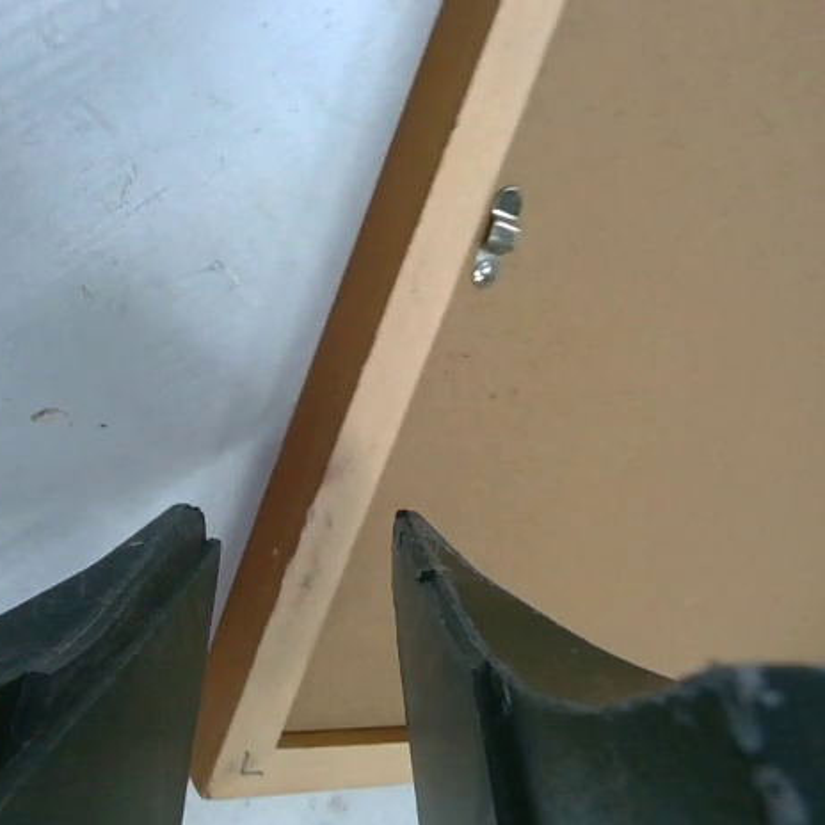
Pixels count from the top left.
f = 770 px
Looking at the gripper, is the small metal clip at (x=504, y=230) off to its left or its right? The answer is right.
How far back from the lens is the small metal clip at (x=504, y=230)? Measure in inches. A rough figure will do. I'd say 7 inches.
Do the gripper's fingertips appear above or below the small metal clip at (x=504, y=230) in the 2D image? The gripper's fingertips appear below the small metal clip at (x=504, y=230) in the 2D image.
